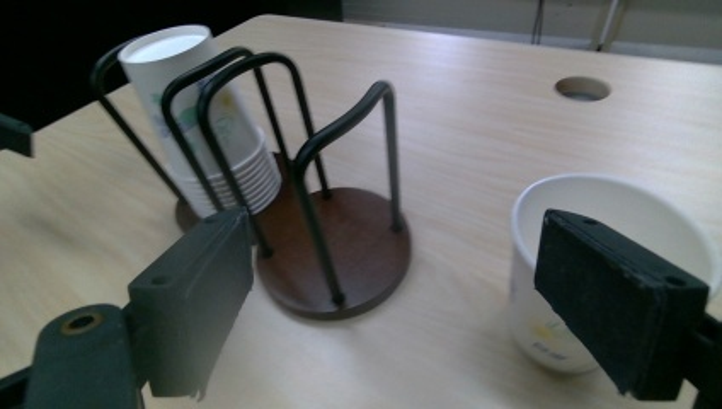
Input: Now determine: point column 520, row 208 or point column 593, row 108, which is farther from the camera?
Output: point column 593, row 108
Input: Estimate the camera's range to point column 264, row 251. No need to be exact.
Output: 25 centimetres
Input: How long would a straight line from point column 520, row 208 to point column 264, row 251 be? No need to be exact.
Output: 16 centimetres
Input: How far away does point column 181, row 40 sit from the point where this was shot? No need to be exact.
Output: 22 centimetres
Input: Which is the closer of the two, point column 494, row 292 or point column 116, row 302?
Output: point column 494, row 292
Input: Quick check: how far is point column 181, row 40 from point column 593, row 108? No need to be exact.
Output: 34 centimetres
